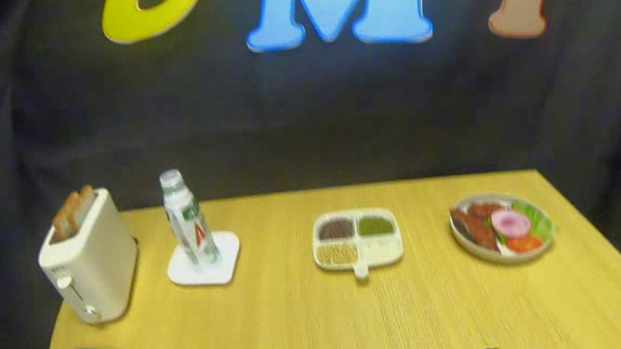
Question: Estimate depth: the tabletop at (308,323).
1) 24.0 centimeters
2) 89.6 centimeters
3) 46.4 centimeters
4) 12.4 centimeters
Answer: 3

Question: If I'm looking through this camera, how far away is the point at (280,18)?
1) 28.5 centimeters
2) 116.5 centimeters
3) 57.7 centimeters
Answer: 3

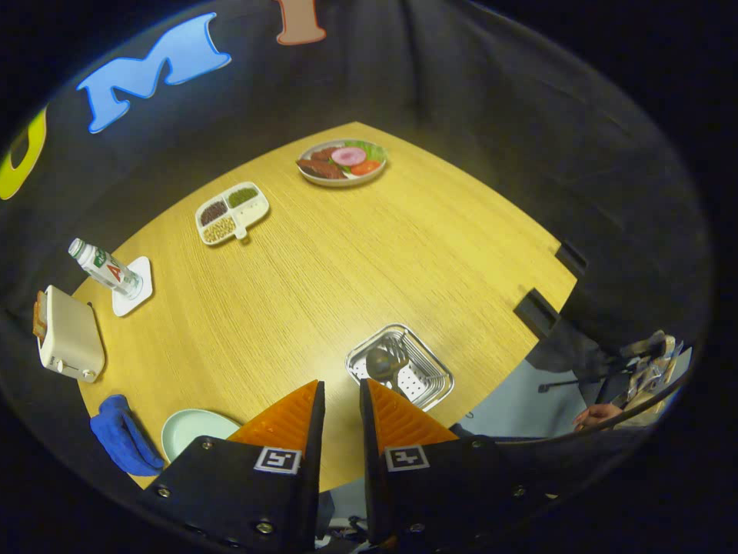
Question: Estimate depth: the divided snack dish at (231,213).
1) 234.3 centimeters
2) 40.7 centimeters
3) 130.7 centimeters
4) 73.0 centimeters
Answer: 2

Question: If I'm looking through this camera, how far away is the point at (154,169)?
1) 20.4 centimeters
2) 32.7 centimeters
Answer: 2

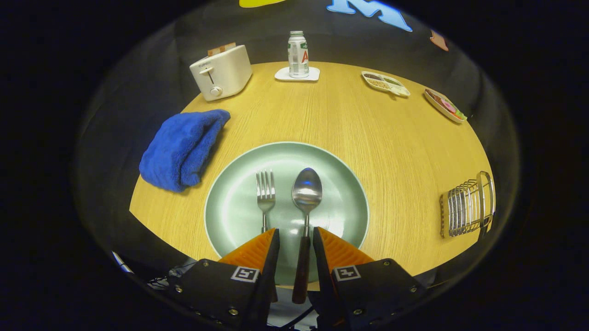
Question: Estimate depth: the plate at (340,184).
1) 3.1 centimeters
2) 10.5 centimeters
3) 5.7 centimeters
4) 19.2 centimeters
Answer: 4

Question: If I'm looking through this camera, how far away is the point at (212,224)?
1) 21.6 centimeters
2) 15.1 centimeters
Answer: 2

